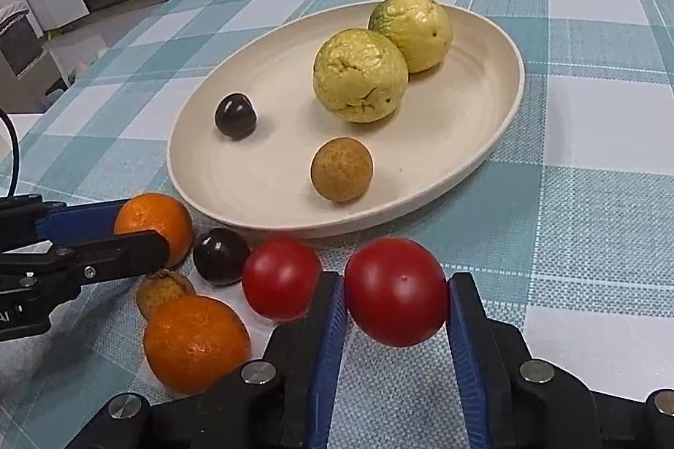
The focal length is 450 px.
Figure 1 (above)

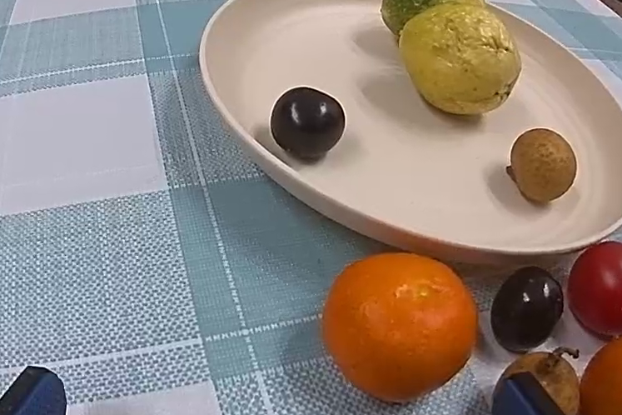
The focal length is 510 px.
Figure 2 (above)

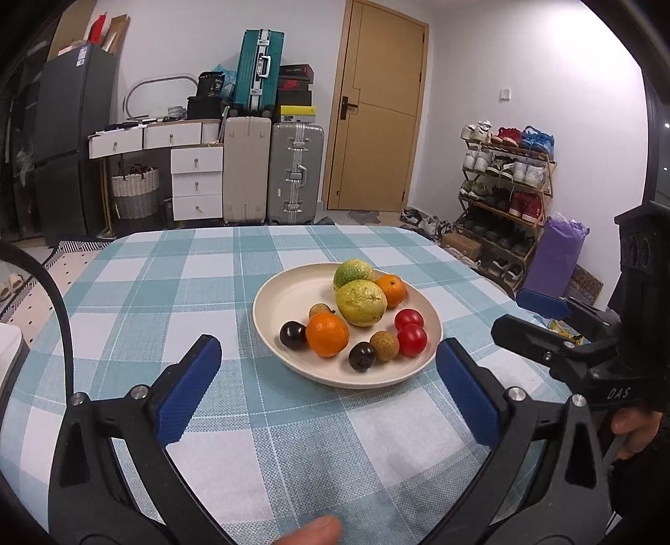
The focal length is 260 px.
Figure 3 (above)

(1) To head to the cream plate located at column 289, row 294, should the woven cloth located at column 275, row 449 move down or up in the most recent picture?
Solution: up
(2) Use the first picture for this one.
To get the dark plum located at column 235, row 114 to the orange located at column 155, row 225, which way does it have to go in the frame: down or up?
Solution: down
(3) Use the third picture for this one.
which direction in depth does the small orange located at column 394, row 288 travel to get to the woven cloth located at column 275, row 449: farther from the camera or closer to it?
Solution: closer
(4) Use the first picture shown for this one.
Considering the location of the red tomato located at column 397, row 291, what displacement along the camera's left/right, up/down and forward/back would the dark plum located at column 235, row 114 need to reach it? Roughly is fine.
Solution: right by 0.09 m / down by 0.07 m / back by 0.13 m
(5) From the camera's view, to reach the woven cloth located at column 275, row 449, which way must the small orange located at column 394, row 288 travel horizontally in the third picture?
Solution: left
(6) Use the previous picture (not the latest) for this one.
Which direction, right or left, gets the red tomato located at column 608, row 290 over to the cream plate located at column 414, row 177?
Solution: left
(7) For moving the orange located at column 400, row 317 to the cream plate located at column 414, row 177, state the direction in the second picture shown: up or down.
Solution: up
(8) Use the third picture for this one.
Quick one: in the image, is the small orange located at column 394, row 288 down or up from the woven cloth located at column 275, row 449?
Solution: up
